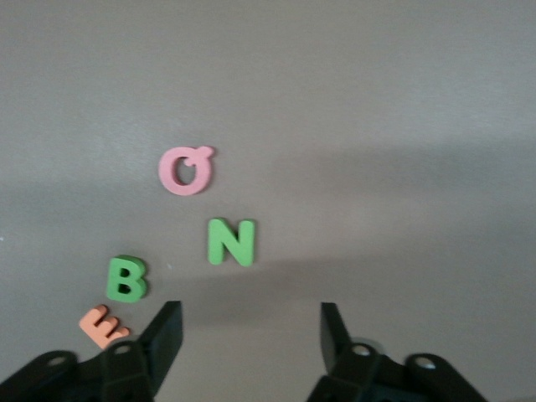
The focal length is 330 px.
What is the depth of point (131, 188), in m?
0.22
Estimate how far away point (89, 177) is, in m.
0.22
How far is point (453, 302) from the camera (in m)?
0.22
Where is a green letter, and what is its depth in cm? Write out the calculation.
Position in the image: (222, 238)
Edge pixels: (207, 241), (253, 243)
Span in the image = sqrt((253 - 207)^2 + (243 - 241)^2) = 46 px
Real span ≈ 3.1 cm
Depth = focal length * real span / span in the image = 330 * 3.1 / 46 = 22.2 cm
